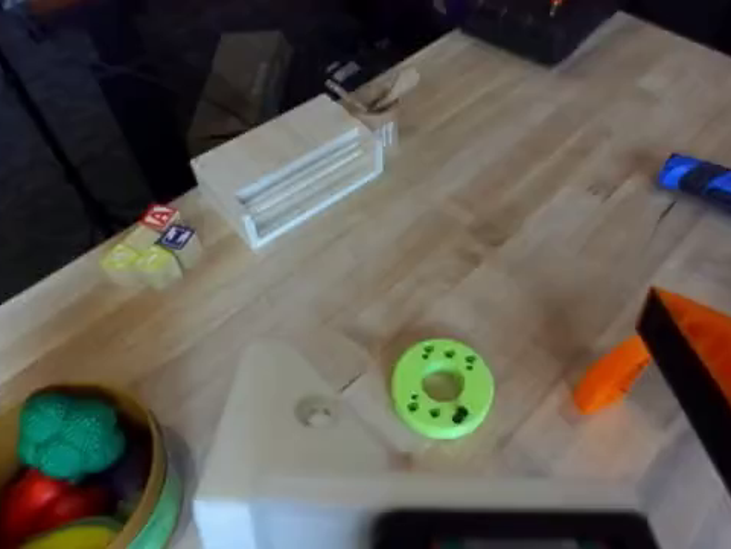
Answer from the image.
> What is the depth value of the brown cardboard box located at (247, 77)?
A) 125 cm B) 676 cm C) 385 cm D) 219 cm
D) 219 cm
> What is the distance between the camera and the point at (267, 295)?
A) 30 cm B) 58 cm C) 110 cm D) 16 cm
B) 58 cm
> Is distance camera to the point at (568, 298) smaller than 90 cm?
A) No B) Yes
B) Yes
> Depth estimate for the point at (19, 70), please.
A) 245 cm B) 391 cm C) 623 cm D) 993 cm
A) 245 cm
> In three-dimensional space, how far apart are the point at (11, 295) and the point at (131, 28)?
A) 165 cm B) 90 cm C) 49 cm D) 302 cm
B) 90 cm
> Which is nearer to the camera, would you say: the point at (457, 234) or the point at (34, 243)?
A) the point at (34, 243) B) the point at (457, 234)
B) the point at (457, 234)
